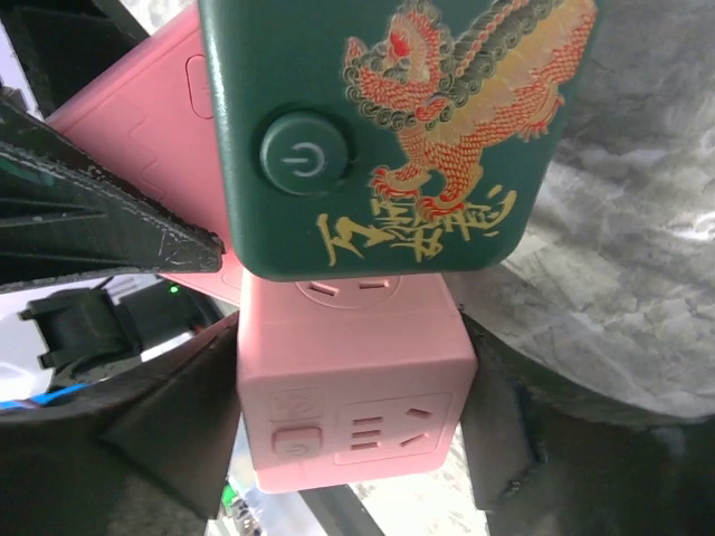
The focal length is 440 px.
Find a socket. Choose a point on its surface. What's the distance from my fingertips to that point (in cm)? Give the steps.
Where the fingertips would meet: at (349, 320), depth ≈ 14.9 cm
Socket: at (355, 376), depth ≈ 10.2 cm
Forward = object depth − fingertip depth = 10.2 − 14.9 = -4.7 cm
Right of the fingertips ≈ 0.3 cm
Down from the fingertips ≈ 0.7 cm
Distance = √(forward² + right² + down²) = √((-4.7)² + 0.3² + 0.7²) = 4.8 cm
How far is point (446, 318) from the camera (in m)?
0.113
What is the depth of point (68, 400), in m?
0.077
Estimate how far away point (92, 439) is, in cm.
6.4
